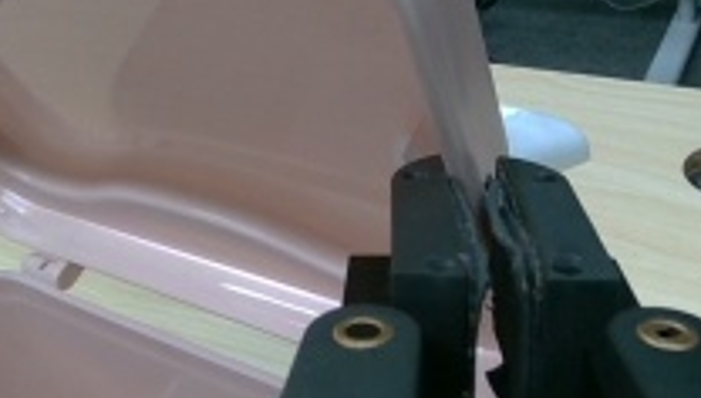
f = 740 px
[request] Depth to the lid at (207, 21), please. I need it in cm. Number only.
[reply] 17.5
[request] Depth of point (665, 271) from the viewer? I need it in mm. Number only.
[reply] 371
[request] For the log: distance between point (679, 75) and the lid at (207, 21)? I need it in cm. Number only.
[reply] 153.4
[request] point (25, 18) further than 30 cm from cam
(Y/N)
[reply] N
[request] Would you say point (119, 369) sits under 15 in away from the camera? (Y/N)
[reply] Y
